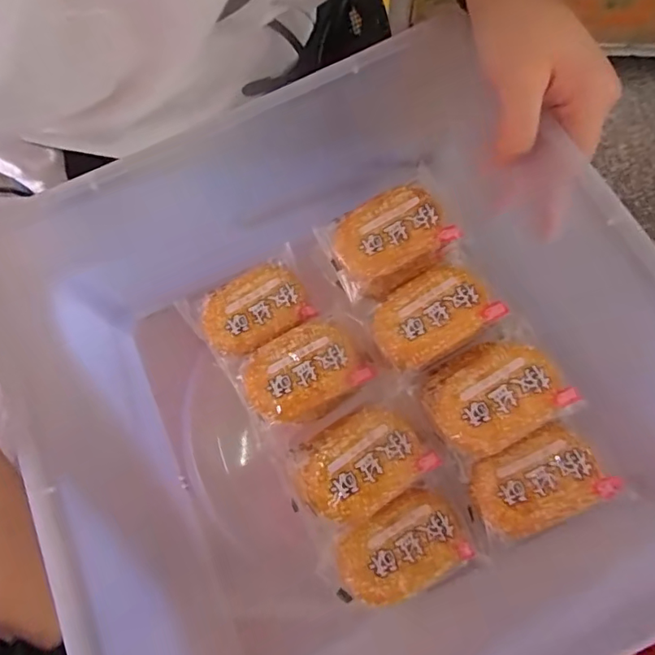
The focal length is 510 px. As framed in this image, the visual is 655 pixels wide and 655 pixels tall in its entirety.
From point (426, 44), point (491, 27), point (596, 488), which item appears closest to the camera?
point (491, 27)

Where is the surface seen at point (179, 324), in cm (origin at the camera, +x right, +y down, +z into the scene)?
(-11.1, -0.2, 37.9)

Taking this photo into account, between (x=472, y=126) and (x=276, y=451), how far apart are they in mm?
258

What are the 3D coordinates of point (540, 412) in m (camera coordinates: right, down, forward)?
(0.125, 0.050, 0.296)

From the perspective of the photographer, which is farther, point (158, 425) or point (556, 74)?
point (158, 425)

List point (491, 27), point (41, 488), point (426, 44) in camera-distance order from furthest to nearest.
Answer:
point (426, 44) → point (491, 27) → point (41, 488)

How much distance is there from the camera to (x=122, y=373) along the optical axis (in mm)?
335

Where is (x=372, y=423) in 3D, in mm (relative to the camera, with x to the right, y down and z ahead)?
(28, 60, 312)

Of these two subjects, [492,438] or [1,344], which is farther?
[492,438]

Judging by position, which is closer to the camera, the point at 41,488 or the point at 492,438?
the point at 41,488

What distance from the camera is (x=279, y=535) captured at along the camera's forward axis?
34.3 centimetres

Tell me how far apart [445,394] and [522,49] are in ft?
0.620

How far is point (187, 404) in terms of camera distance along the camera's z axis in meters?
0.368

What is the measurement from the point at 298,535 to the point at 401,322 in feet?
0.531

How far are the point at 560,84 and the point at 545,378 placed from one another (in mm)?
159

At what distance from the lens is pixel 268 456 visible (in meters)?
0.367

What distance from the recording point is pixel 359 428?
31.2 centimetres

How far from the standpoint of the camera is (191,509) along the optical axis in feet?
1.076

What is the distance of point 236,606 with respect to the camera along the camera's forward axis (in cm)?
31.0

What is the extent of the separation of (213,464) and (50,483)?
141 millimetres

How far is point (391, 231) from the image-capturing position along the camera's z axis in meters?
0.342

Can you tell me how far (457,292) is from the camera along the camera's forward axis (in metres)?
0.325

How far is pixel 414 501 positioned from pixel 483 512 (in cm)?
4.2
